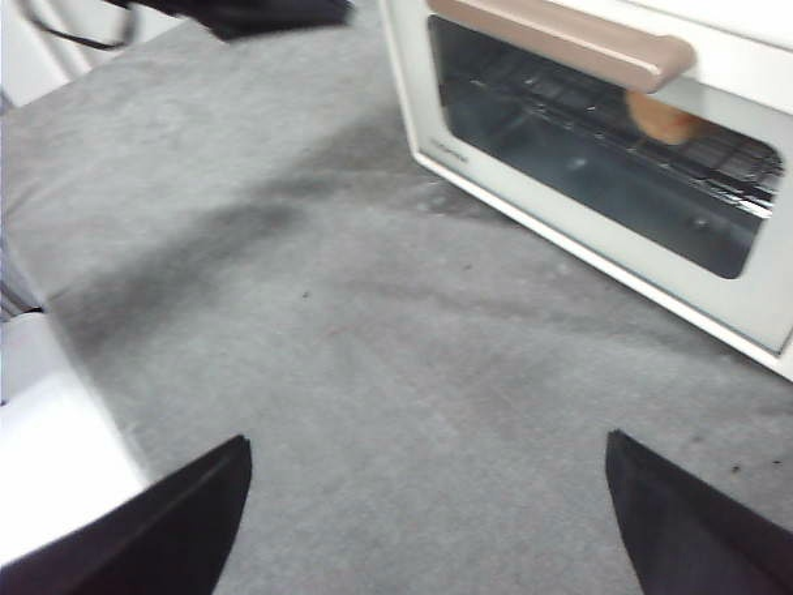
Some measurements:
Operator: How far above or below the gripper's pointing line is the bread in the wrist camera image?
Options: up by 5.2cm | down by 5.2cm
Robot: up by 5.2cm
Operator: Going 14cm along the direction the fingers point: short of the bread still?
Options: Yes | No
Robot: Yes
Operator: Suppose you drive the end effector forward by 7cm. Would you still come up short of the handle @ (635,59)?
Options: No | Yes
Robot: Yes
Operator: What translation, sideways and vertical only, points the jaws at the handle @ (635,59)?
Options: right by 8.2cm, up by 8.1cm | left by 8.2cm, down by 8.1cm | right by 8.2cm, down by 8.1cm | left by 8.2cm, up by 8.1cm
Robot: right by 8.2cm, up by 8.1cm
Operator: The gripper needs to line up with the bread; what side-to-side move does that take?
Options: right by 12.3cm | left by 12.3cm
Robot: right by 12.3cm
